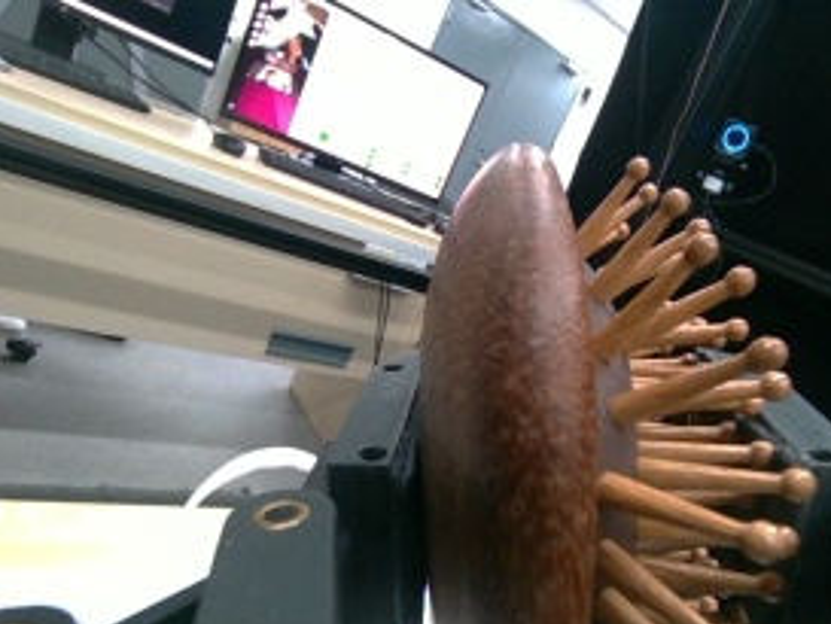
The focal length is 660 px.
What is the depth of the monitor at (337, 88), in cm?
166.7
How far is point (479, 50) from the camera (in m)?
4.822
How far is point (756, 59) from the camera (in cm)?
143.4
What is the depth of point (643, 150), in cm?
143.3
